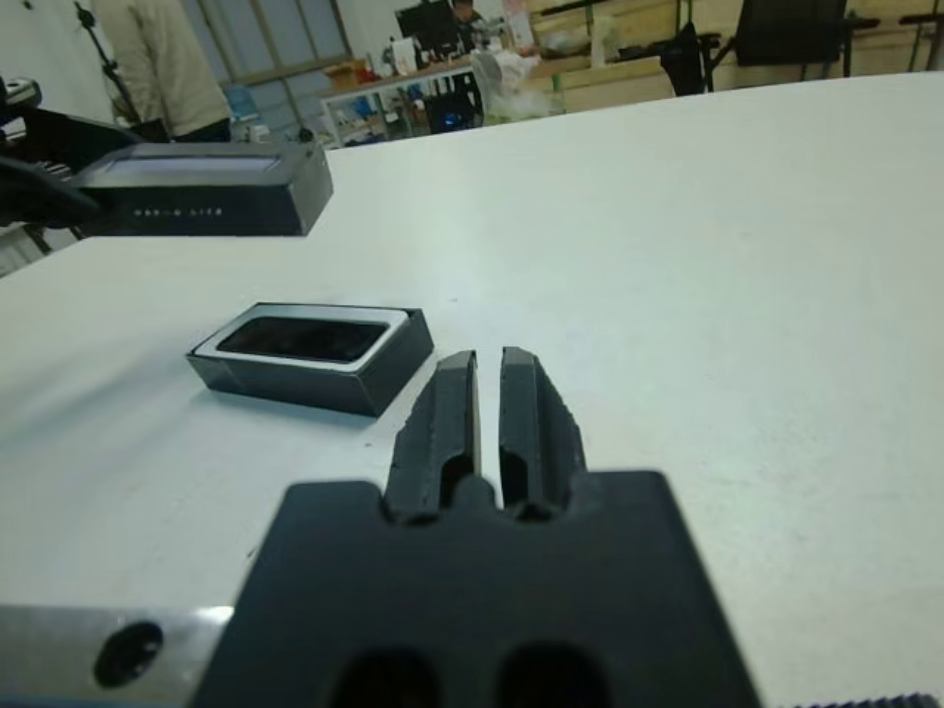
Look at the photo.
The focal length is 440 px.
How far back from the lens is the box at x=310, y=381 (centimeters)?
17.5
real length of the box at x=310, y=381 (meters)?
0.107
